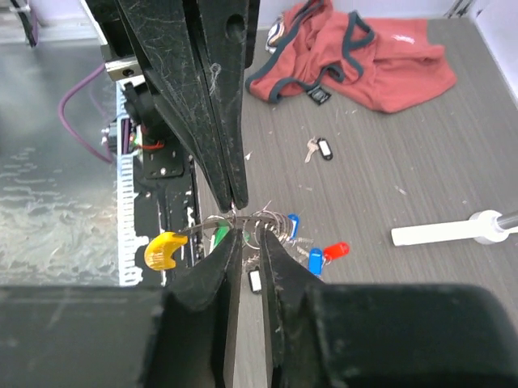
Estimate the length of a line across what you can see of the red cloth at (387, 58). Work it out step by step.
True span ≈ 37.1 cm
Opposite edges: (277, 49), (447, 63)
Span in the image = sqrt((447 - 277)^2 + (63 - 49)^2) = 171 px
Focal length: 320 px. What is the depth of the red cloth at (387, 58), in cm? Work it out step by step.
Depth = focal length * true span / span in the image = 320 * 37.1 / 171 = 69.4 cm
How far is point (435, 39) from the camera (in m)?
0.738
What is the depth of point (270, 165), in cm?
59.2
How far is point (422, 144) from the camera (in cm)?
63.0
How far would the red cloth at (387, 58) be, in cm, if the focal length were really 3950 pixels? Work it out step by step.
Depth = focal length * true span / span in the image = 3950 * 37.1 / 171 = 857.0 cm
